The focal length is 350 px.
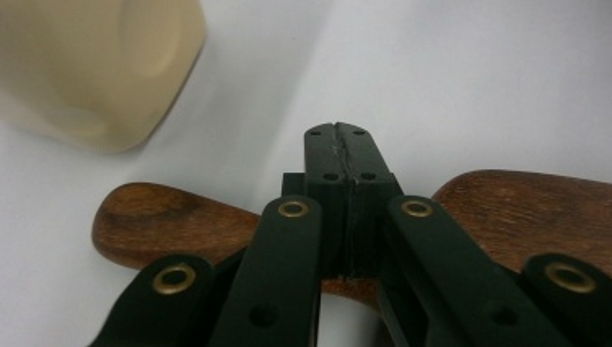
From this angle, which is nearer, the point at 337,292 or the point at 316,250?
the point at 316,250

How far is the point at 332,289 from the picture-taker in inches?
4.07

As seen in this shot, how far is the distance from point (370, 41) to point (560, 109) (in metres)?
0.091

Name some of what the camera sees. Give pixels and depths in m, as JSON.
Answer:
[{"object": "cup", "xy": [78, 52], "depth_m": 0.098}, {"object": "brush", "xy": [534, 217], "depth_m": 0.099}]

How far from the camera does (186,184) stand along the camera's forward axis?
14.8cm

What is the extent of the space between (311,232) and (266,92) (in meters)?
0.105

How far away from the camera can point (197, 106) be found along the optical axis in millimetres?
159

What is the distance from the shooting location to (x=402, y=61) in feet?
0.540

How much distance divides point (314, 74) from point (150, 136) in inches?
3.09

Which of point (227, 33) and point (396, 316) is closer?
point (396, 316)

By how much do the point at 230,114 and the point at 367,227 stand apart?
0.310 ft

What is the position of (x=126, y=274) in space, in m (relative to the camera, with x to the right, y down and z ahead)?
(-0.069, 0.039, 0.137)

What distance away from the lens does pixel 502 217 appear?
0.100m

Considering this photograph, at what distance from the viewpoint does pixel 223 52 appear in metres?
0.168

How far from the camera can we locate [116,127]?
0.129 m

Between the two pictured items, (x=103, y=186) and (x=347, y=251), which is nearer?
(x=347, y=251)

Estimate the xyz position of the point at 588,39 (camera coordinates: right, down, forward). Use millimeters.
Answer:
(136, -64, 166)

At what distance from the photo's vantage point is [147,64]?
127 millimetres
